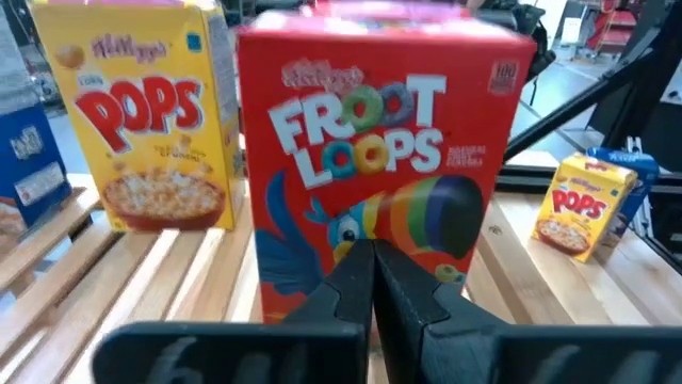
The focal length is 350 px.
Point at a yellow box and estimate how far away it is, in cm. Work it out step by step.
Position in the image: (590, 186)
Edge pixels: (559, 249), (602, 162)
Size in the image = √((602 − 559)² + (249 − 162)²) = 97 px
Physical size ≈ 12.5 cm
Depth = focal length × physical size ÷ size in the image = 350 × 12.5 ÷ 97 = 45.1 cm
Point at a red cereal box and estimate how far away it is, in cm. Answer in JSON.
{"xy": [379, 105], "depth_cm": 9.2}
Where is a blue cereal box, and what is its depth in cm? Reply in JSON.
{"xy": [637, 161], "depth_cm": 42.9}
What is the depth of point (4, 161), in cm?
18.2
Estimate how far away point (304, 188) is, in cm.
10.2
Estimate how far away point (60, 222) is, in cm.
20.8
